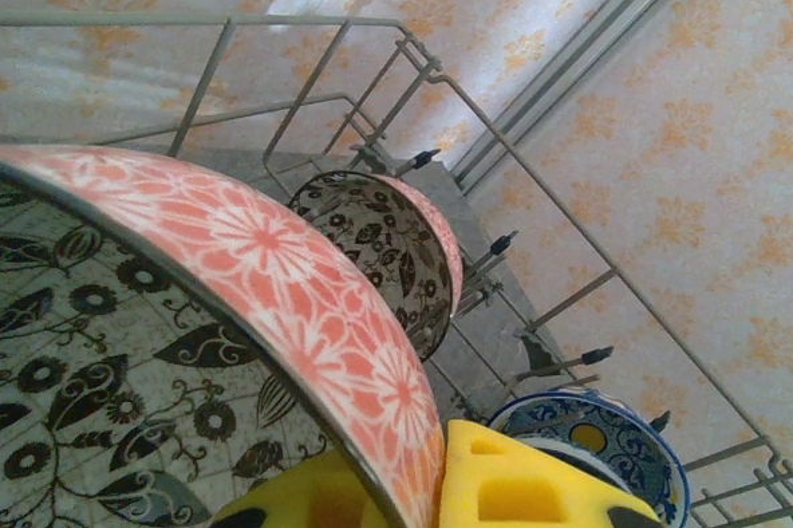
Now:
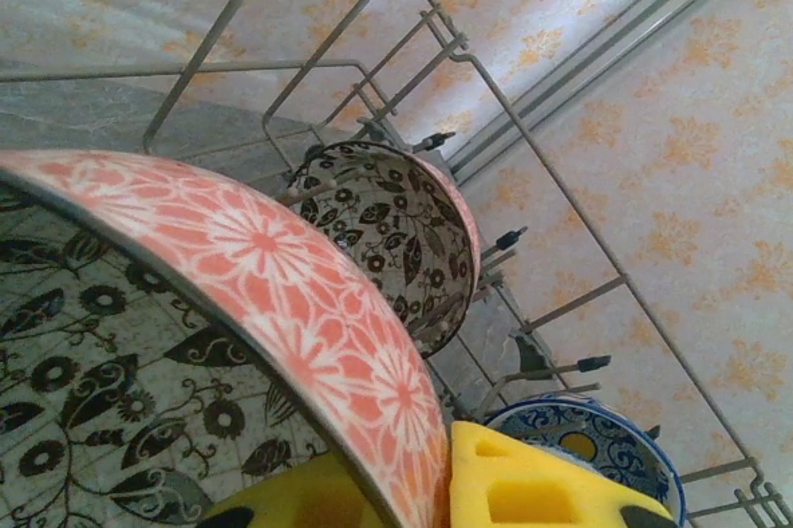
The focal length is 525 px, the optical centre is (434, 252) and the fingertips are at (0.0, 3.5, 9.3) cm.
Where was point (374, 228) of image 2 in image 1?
[369, 247]
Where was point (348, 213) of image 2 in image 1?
[344, 236]
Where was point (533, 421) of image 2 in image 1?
[542, 415]
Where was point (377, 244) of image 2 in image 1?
[374, 262]
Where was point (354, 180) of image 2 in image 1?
[344, 205]
